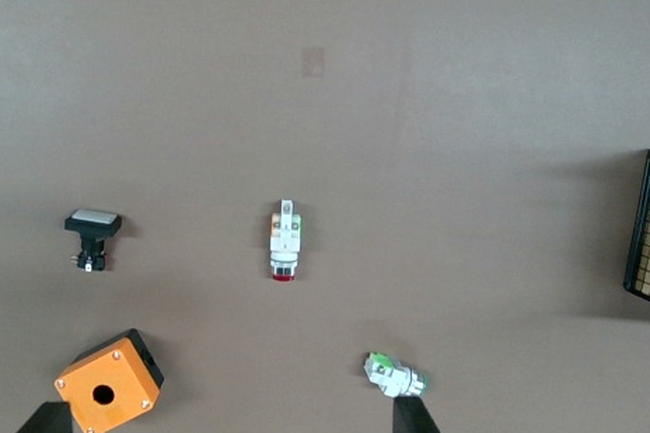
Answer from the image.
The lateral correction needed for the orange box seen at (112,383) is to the left.
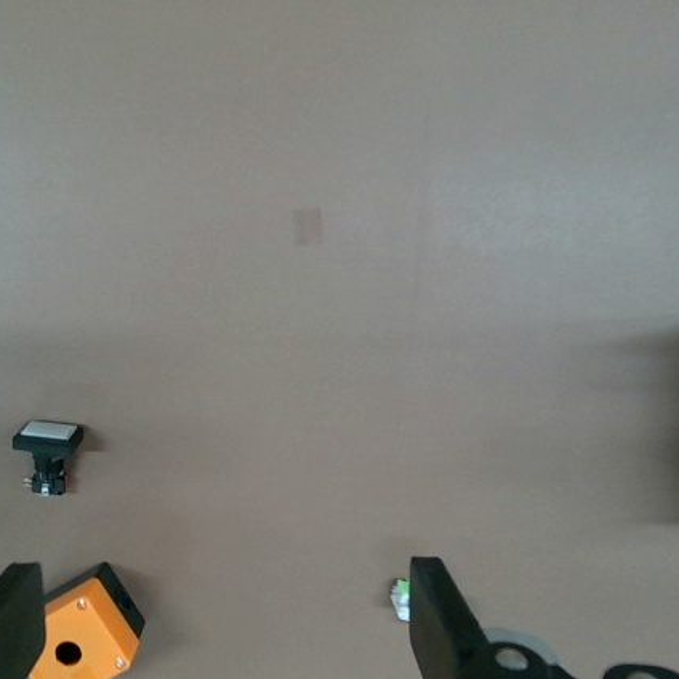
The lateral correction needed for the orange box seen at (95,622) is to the left.
